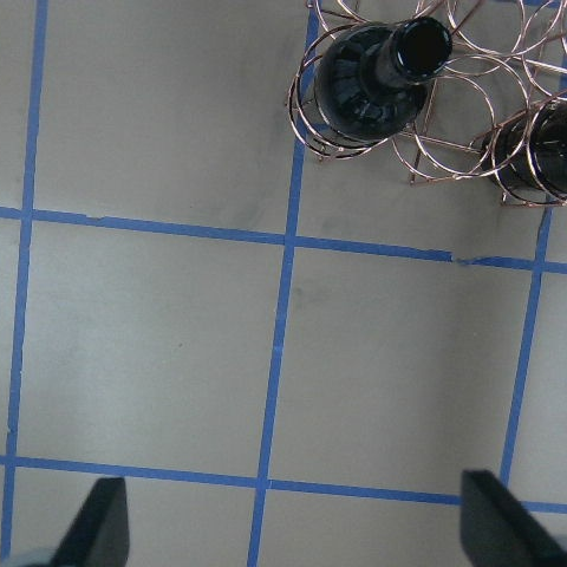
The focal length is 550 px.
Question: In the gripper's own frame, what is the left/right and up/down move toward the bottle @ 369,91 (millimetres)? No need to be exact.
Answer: 58 right; 156 up

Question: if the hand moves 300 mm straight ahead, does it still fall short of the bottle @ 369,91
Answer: No

